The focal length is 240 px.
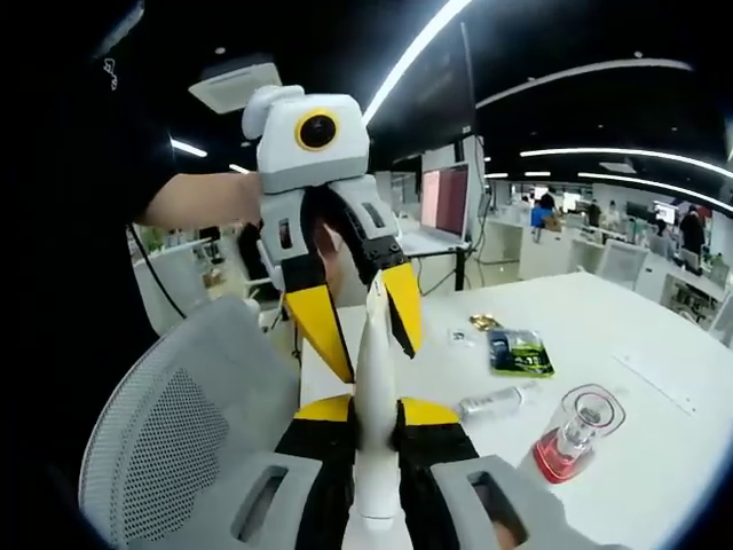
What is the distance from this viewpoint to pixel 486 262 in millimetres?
3584

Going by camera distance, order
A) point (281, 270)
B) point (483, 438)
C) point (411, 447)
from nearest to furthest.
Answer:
1. point (411, 447)
2. point (281, 270)
3. point (483, 438)

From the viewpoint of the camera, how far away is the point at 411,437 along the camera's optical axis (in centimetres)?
7.3

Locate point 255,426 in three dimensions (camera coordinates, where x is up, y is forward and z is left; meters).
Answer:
(-0.184, 0.245, 0.162)

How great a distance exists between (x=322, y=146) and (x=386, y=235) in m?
0.071

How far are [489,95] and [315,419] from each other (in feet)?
14.067

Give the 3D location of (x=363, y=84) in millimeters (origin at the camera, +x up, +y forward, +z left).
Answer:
(2686, 2394, 226)

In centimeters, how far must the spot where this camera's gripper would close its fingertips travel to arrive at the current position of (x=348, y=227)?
10.1

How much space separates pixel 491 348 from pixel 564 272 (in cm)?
240.1

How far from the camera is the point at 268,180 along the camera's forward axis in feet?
0.440

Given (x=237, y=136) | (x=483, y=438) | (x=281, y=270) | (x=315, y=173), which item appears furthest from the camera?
(x=237, y=136)

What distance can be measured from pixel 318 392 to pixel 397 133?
1.028 meters

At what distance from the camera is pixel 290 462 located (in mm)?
49

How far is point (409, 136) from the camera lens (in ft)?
2.590

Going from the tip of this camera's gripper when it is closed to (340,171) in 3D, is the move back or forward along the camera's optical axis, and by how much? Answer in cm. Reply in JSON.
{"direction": "forward", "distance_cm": 2.6}

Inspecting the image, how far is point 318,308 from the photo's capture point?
4.52 inches

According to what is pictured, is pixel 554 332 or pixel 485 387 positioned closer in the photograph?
pixel 485 387

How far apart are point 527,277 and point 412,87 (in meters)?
2.699

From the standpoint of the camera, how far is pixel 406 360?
0.403m

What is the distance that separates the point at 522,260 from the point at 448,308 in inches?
105.51

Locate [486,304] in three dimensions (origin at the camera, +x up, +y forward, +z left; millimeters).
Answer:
(-51, 602, -282)

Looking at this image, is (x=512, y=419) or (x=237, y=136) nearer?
(x=512, y=419)

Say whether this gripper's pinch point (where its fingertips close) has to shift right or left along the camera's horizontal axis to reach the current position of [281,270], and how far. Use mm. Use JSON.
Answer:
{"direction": "left", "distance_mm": 66}

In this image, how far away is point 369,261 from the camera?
0.435 ft

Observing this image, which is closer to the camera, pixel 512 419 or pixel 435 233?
pixel 512 419

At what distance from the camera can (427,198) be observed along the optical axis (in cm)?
87.0

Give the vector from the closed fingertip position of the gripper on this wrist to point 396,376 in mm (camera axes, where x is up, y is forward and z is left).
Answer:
(-89, 235, -14)
